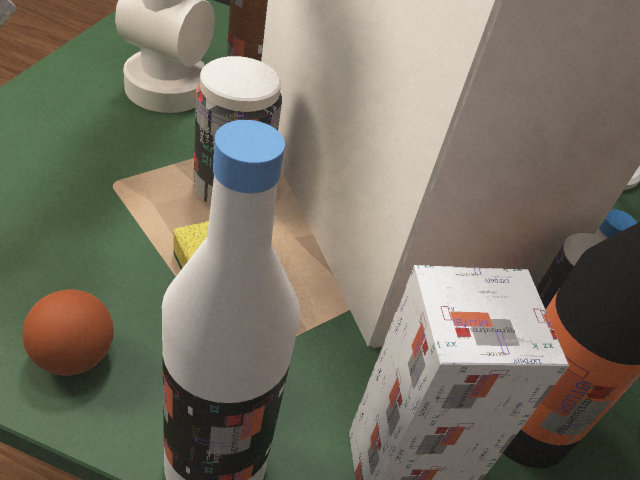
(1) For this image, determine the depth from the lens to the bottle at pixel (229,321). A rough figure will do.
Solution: 321 mm
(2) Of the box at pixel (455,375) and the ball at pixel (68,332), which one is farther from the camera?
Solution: the ball
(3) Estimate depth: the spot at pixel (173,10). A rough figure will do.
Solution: 705 mm
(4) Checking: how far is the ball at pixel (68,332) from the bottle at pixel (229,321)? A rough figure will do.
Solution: 211 mm
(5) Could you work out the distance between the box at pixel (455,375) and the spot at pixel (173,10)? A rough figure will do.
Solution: 538 mm
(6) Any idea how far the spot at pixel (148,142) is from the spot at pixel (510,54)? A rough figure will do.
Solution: 469 mm
